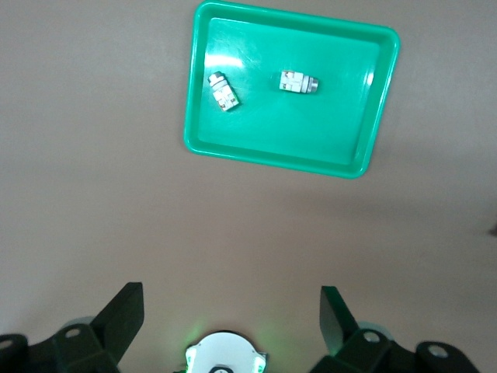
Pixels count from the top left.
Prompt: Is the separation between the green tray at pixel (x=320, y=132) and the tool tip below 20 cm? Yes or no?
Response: No

